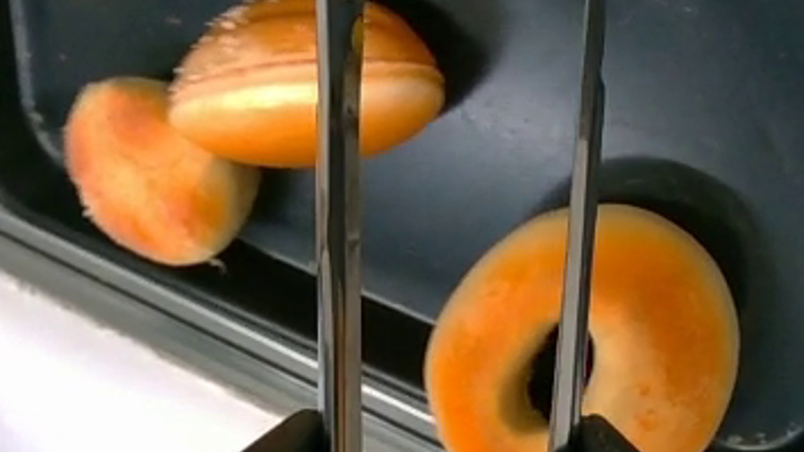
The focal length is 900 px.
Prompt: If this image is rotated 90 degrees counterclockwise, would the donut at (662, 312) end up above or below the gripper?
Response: above

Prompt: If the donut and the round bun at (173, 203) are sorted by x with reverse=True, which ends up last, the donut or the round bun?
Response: the round bun

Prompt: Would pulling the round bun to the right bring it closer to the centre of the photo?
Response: yes

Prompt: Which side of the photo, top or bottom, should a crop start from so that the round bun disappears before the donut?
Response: top

